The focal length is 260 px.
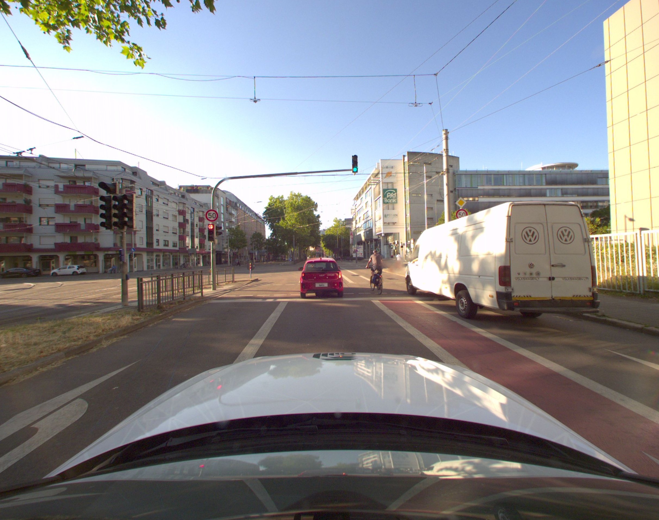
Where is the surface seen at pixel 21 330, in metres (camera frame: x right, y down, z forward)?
(-6.20, 1.39, 5.39)

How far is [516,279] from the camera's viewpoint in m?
4.97

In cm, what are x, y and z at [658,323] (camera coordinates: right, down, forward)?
(656, 126, 523)

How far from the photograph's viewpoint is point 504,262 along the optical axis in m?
5.04

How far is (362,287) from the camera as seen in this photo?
12681 mm

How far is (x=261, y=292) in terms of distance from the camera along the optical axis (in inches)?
457

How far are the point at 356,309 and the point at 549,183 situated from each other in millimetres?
80813

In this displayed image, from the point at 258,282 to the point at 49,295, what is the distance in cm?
1042

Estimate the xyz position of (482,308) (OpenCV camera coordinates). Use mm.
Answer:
(3806, 1186, 6528)

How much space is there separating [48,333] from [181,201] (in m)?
61.0

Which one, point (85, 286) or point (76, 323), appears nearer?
point (76, 323)

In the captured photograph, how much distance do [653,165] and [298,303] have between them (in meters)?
30.2

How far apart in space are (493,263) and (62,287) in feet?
80.8

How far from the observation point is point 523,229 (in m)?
5.03

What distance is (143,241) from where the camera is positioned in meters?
45.6

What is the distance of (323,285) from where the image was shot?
9369mm

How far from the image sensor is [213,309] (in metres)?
7.94

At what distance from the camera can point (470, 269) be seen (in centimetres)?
615

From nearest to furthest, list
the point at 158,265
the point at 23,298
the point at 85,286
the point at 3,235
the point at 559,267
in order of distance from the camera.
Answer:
1. the point at 559,267
2. the point at 23,298
3. the point at 85,286
4. the point at 3,235
5. the point at 158,265

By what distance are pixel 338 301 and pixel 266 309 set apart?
7.83 feet

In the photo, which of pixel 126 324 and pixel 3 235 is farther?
pixel 3 235

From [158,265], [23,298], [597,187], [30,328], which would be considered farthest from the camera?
[597,187]

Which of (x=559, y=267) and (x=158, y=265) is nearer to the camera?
(x=559, y=267)
